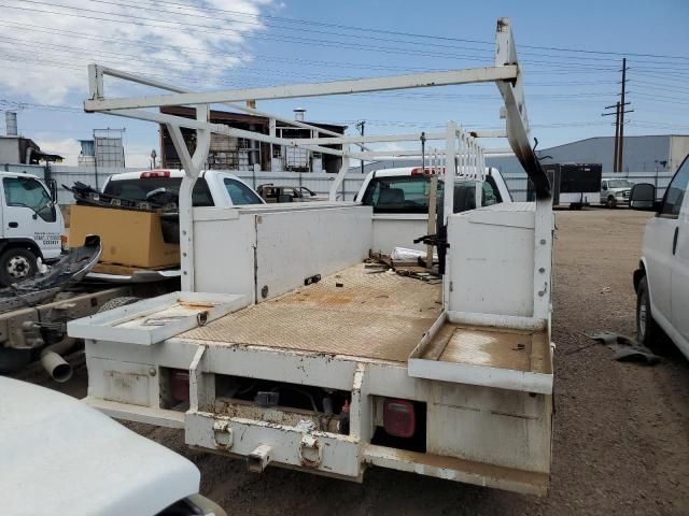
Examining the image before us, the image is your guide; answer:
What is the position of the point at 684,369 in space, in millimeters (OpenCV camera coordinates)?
(3242, 1063, 5117)

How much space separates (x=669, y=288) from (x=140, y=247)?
15.5ft

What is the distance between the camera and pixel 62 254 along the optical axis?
564 cm

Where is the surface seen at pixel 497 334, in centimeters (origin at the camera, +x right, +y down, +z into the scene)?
(90, 45, 313)

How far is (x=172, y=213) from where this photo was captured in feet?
17.4

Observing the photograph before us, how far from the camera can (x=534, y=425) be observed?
92.7 inches

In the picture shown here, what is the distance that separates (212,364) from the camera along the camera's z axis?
2.88 meters

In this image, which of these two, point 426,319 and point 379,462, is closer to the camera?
point 379,462

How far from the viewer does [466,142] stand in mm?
5023

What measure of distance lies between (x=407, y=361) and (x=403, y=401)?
0.66 feet

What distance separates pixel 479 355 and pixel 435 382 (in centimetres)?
35

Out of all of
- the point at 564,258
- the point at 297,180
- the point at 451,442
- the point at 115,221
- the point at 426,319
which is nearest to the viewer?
the point at 451,442

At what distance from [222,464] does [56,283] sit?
2632 millimetres

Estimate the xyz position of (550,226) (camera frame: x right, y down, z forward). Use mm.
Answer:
(1147, -177, 2982)

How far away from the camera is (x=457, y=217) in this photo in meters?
3.26

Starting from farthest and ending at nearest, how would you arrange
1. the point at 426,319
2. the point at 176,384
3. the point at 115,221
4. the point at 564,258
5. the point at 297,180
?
the point at 297,180
the point at 564,258
the point at 115,221
the point at 426,319
the point at 176,384

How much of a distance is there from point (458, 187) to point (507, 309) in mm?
3163

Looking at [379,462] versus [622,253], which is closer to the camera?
[379,462]

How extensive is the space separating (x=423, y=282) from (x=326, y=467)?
2.76 meters

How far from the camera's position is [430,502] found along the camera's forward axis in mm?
3072

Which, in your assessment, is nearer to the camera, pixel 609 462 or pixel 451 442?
pixel 451 442

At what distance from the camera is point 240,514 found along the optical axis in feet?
9.66

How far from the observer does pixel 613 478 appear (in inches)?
129
